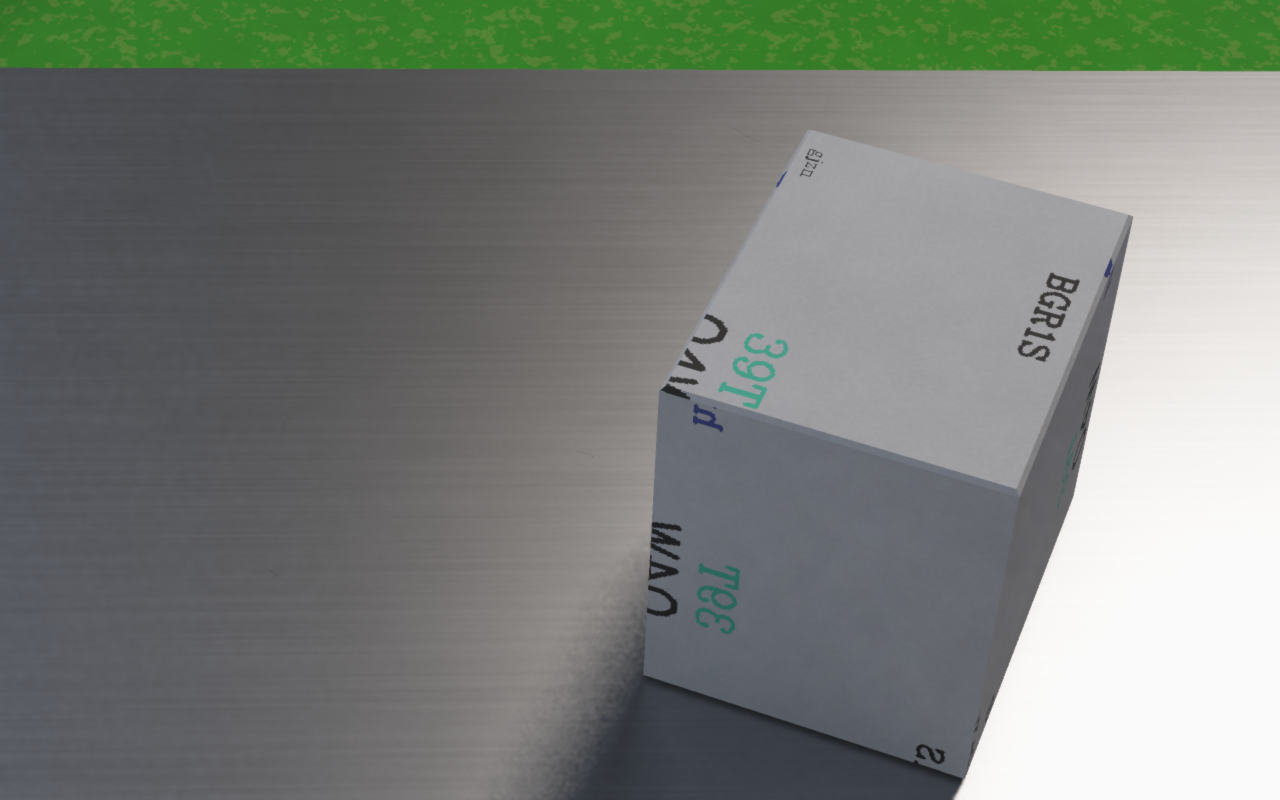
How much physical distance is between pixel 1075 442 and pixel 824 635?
0.210 feet

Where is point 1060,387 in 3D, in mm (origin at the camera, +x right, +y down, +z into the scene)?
(67, -2, 423)

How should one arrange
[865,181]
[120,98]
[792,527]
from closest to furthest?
[792,527] → [865,181] → [120,98]

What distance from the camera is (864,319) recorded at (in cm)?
43.2

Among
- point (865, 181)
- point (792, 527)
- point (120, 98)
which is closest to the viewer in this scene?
point (792, 527)

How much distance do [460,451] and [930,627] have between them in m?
0.114

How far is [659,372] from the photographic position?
525 mm

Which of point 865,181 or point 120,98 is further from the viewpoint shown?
point 120,98

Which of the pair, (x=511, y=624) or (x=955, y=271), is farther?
(x=511, y=624)

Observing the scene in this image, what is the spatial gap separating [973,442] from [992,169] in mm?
174

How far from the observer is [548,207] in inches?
22.08

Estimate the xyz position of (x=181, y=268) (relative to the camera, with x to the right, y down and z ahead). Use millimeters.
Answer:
(-94, -27, 543)

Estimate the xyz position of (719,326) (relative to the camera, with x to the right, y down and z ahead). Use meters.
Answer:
(0.013, -0.012, 0.430)

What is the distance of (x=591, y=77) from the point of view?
0.594 metres

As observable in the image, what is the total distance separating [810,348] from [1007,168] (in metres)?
0.163

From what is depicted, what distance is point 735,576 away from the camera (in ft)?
1.449

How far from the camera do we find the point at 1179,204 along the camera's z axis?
1.866ft

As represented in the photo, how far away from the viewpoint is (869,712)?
1.481 ft

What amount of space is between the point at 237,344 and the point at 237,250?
29 mm

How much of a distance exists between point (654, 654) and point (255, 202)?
0.503ft

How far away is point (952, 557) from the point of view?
41.9cm

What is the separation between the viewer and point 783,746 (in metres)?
0.458
